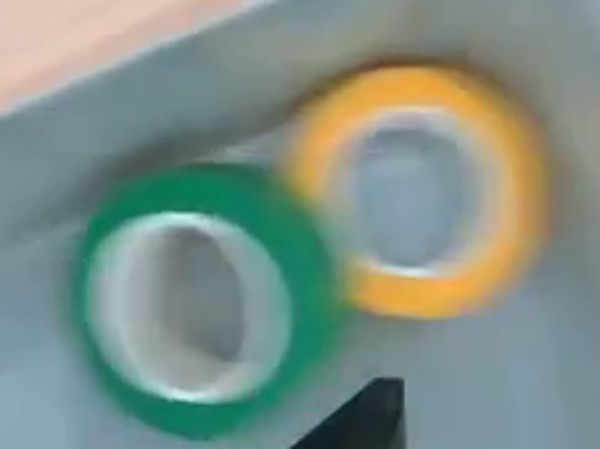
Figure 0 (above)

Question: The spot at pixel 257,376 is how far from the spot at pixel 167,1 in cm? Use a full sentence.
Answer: The segment joining the spot at pixel 167,1 and the spot at pixel 257,376 has a length of 10.6 cm.

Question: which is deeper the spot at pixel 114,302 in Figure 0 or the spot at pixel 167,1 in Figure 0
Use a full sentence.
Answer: Between the spot at pixel 114,302 in Figure 0 and the spot at pixel 167,1 in Figure 0, the greater distance from the camera belongs to the spot at pixel 167,1 in Figure 0.

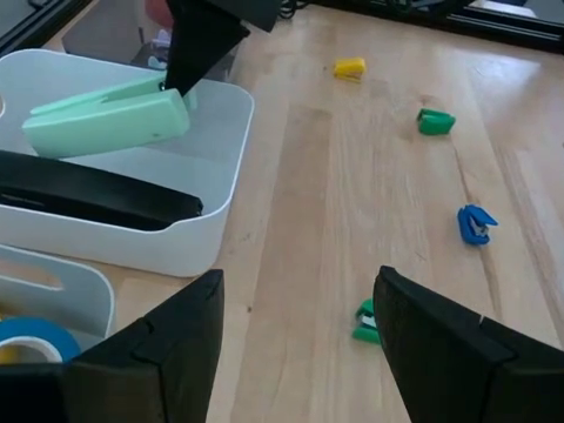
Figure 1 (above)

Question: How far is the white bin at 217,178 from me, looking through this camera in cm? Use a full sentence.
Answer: Looking through the camera, the white bin at 217,178 is about 34.0 cm away.

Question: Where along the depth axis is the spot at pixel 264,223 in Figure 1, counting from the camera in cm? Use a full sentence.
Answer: The scene depth at the spot at pixel 264,223 in Figure 1 is 31.9 cm.

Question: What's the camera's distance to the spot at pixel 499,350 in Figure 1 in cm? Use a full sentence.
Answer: The distance from the camera to the spot at pixel 499,350 in Figure 1 comes out to 6.4 cm.

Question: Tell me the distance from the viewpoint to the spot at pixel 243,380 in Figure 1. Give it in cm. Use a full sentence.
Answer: Measured from the camera, the spot at pixel 243,380 in Figure 1 is 23.7 cm away.

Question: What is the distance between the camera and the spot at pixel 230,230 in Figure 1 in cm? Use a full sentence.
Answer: The spot at pixel 230,230 in Figure 1 lies at roughly 30.9 cm from the camera.

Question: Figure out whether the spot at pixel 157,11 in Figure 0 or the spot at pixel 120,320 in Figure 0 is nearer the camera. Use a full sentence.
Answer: Comparing how far the spot at pixel 120,320 in Figure 0 and the spot at pixel 157,11 in Figure 0 are from the camera, the nearer is the spot at pixel 120,320 in Figure 0.

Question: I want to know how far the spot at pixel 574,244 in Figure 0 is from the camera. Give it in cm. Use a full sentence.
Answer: The z-distance from the camera to the spot at pixel 574,244 in Figure 0 is 21.9 cm.

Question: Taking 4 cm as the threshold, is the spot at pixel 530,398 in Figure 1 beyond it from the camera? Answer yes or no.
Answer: Yes

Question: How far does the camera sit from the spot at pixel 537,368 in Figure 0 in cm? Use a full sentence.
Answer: The camera is separated from the spot at pixel 537,368 in Figure 0 by 22.8 cm.

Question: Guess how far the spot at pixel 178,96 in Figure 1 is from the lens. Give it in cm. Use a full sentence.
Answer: The photo places the spot at pixel 178,96 in Figure 1 at a depth of 24.8 cm.

